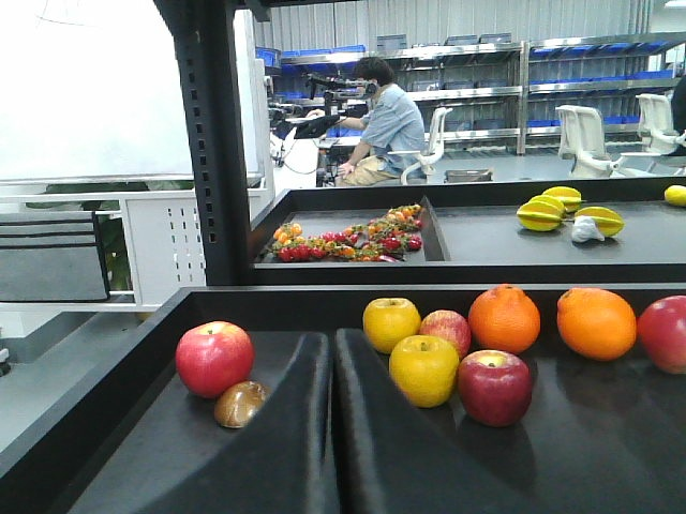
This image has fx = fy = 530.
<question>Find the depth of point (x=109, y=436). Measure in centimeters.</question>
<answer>around 59.8 cm</answer>
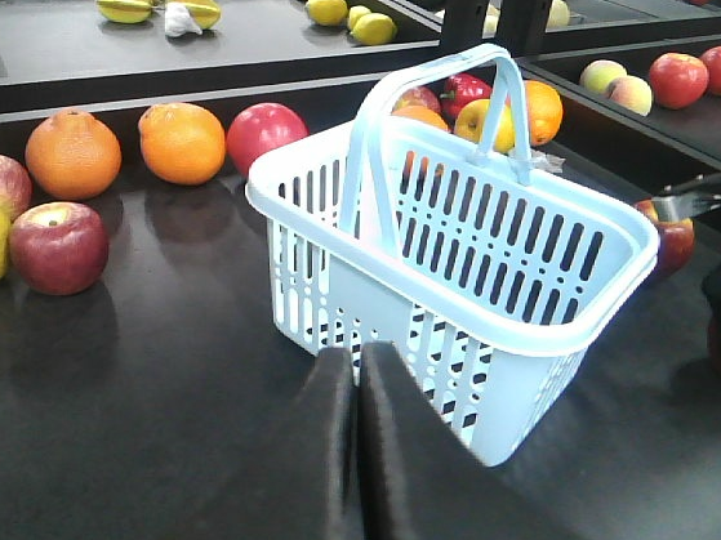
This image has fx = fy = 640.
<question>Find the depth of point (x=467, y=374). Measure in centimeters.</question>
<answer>around 39.9 cm</answer>
